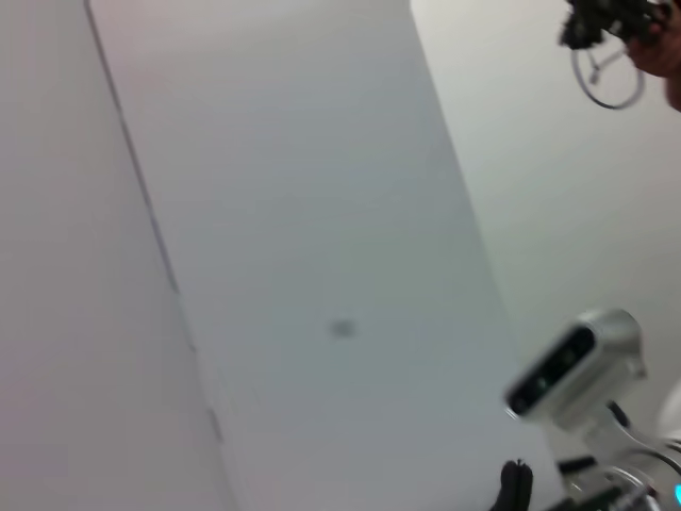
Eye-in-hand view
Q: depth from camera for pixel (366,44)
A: about 0.816 m
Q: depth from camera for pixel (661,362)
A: about 2.303 m
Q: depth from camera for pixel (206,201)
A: about 0.854 m
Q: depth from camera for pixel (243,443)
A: about 0.849 m
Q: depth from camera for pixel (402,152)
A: about 0.807 m
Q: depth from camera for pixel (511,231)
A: about 2.306 m
